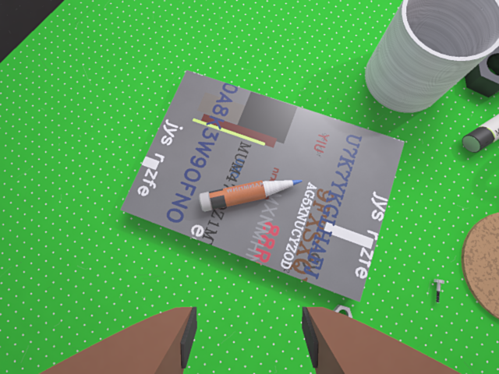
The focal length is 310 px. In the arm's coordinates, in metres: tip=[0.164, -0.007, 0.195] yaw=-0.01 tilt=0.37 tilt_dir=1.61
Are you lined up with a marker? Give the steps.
Marker: pixel (242, 193)
Spot straight below the gripper: (252, 288)
Error right in the picture ≈ -0.008 m
Error up in the picture ≈ 0.075 m
Picture right, in the arm's axes = (cos(yaw), sin(yaw)) = (cos(-0.01), sin(-0.01)) = (1.000, -0.010)
Picture up, in the arm's axes = (-sin(yaw), cos(yaw)) = (0.010, 1.000)
Move = error right × picture right + error up × picture up = -0.008 × (1.000, -0.010) + 0.075 × (0.010, 1.000) = (-0.007, 0.075) m
Goal = tip + move = (0.164, -0.007) + (-0.007, 0.075) = (0.157, 0.068) m
Length of the move = √((-0.007)² + 0.075²) = 0.075 m
Lined up (within 0.02 m)? 0.075 ≥ 0.02, so no
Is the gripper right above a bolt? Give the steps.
Bolt: pixel (438, 288)
Spot straight below the gripper: (252, 288)
Error right in the picture ≈ 0.154 m
Error up in the picture ≈ 0.001 m
Picture right, in the arm's axes = (cos(yaw), sin(yaw)) = (cos(-0.01), sin(-0.01)) = (1.000, -0.010)
Picture up, in the arm's axes = (-sin(yaw), cos(yaw)) = (0.010, 1.000)
Move = error right × picture right + error up × picture up = 0.154 × (1.000, -0.010) + 0.001 × (0.010, 1.000) = (0.154, -0.001) m
Goal = tip + move = (0.164, -0.007) + (0.154, -0.001) = (0.318, -0.008) m
Length of the move = √(0.154² + (-0.001)²) = 0.154 m
Lined up (within 0.02 m)? 0.154 ≥ 0.02, so no
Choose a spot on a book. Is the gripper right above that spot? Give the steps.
Book: pixel (267, 147)
Spot straight below the gripper: (252, 288)
Error right in the picture ≈ 0.014 m
Error up in the picture ≈ 0.120 m
Picture right, in the arm's axes = (cos(yaw), sin(yaw)) = (cos(-0.01), sin(-0.01)) = (1.000, -0.010)
Picture up, in the arm's axes = (-sin(yaw), cos(yaw)) = (0.010, 1.000)
Move = error right × picture right + error up × picture up = 0.014 × (1.000, -0.010) + 0.120 × (0.010, 1.000) = (0.015, 0.120) m
Goal = tip + move = (0.164, -0.007) + (0.015, 0.120) = (0.179, 0.113) m
Length of the move = √(0.015² + 0.120²) = 0.121 m
Lined up (within 0.02 m)? 0.121 ≥ 0.02, so no
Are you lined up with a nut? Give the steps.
Nut: pixel (345, 308)
Spot straight below the gripper: (252, 288)
Error right in the picture ≈ 0.075 m
Error up in the picture ≈ -0.014 m
Picture right, in the arm's axes = (cos(yaw), sin(yaw)) = (cos(-0.01), sin(-0.01)) = (1.000, -0.010)
Picture up, in the arm's axes = (-sin(yaw), cos(yaw)) = (0.010, 1.000)
Move = error right × picture right + error up × picture up = 0.075 × (1.000, -0.010) + (-0.014) × (0.010, 1.000) = (0.075, -0.015) m
Goal = tip + move = (0.164, -0.007) + (0.075, -0.015) = (0.239, -0.022) m
Length of the move = √(0.075² + (-0.015)²) = 0.076 m
Lined up (within 0.02 m)? 0.076 ≥ 0.02, so no
